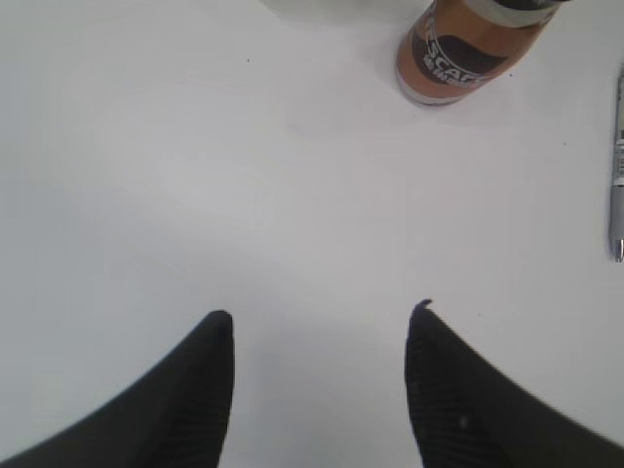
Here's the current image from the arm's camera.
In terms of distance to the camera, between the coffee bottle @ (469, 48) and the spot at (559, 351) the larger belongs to the spot at (559, 351).
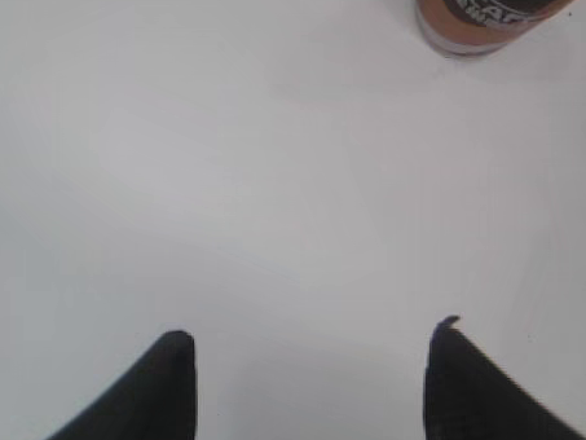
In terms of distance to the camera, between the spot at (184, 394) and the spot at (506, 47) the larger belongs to the spot at (506, 47).
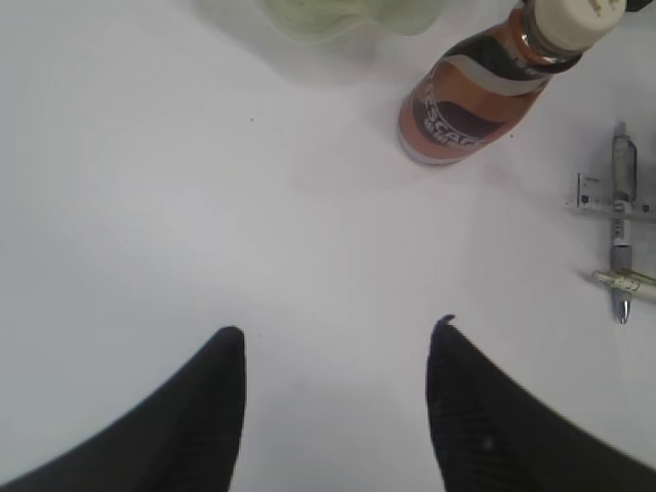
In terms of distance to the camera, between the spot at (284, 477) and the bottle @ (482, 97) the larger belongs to the spot at (284, 477).
